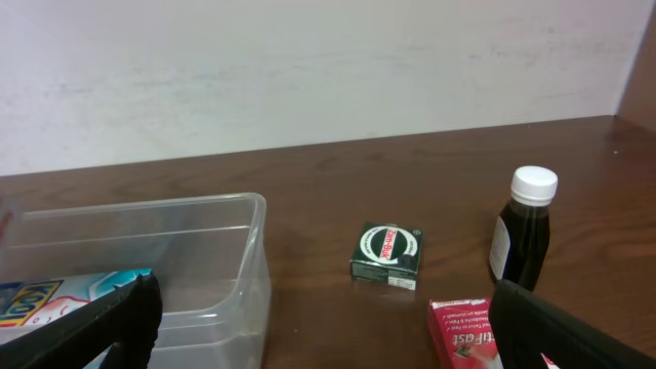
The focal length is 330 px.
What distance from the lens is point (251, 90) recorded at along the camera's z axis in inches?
21.97

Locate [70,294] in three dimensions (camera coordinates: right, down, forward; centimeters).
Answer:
(-22.6, 9.9, 29.2)

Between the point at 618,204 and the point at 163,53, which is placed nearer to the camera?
the point at 618,204

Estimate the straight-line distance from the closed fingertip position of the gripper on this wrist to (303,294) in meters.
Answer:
0.231

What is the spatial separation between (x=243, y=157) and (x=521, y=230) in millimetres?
453

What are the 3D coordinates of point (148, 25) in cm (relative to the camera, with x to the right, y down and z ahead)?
(-26.8, -24.0, 50.0)

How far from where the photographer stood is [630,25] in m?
0.533

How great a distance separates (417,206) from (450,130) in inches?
10.12

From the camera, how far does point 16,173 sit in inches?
24.36

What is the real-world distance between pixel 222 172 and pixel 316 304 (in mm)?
319

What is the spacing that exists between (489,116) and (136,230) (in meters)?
0.580

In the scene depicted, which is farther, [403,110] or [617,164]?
[403,110]

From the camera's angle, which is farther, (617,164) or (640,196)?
(617,164)

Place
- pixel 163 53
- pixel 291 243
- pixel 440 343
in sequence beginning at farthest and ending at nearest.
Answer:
pixel 163 53 > pixel 291 243 > pixel 440 343

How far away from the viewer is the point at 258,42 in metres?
0.520

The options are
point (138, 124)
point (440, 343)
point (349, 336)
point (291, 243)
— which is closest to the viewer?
point (440, 343)

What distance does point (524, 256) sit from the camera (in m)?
0.267

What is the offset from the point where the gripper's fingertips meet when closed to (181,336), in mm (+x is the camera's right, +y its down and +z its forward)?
(-85, 56, 101)

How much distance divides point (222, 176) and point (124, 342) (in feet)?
1.546

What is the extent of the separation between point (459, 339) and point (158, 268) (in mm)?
279

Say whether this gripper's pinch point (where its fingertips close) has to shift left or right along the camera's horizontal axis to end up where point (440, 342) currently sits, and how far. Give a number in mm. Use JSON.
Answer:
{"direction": "right", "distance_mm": 82}

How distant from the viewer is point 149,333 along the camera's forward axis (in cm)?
8.9

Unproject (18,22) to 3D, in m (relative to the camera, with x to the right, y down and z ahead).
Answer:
(-0.455, -0.240, 0.492)

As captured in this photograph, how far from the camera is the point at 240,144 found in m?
0.606

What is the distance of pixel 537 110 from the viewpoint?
1.963 ft

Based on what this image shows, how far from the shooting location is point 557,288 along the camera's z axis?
0.956ft

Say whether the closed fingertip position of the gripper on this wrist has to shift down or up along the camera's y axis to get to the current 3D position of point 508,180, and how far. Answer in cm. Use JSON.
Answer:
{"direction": "up", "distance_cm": 3.8}
